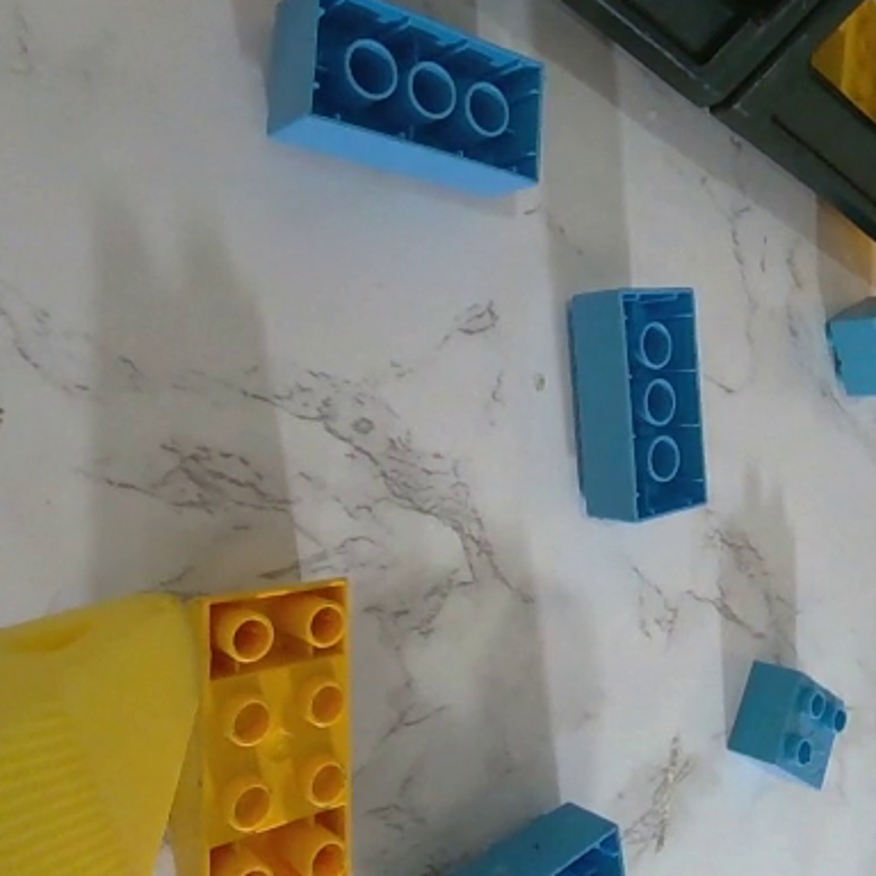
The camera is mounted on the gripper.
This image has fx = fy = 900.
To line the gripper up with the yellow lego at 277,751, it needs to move 5 centimetres left.
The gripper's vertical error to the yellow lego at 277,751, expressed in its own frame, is 8 centimetres down.
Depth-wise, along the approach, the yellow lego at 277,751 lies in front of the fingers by 5 centimetres.
